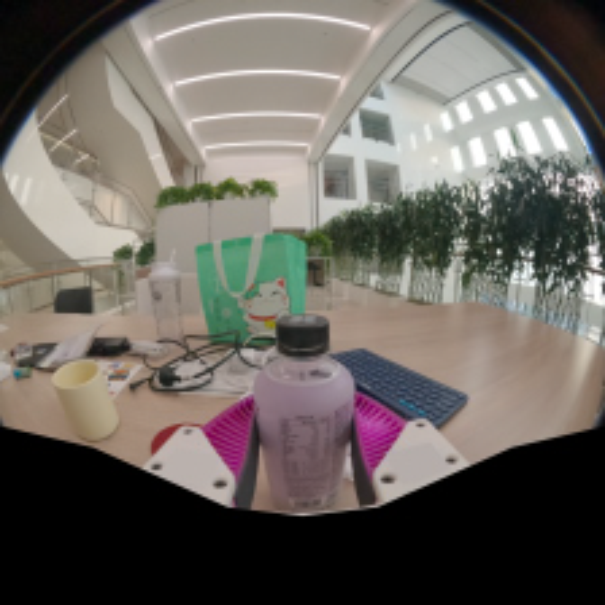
<question>Would the tabletop at (501, 347) be more than 0.3m from the camera in this shot? (Y/N)</question>
<answer>Y</answer>
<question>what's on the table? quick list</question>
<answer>bottles, mug, keyboard, green bag, cables, papers</answer>
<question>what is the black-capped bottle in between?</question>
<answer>the gripper's fingers</answer>
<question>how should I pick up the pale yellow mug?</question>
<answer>Keep it upright and grip it gently around the sides in case there's liquid inside.</answer>
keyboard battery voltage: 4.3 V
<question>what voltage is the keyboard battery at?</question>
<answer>The keyboard battery is at 4.3 V.</answer>
<question>Tell me the distance between the camera and the green bag at (252, 282).</question>
<answer>0.534m</answer>
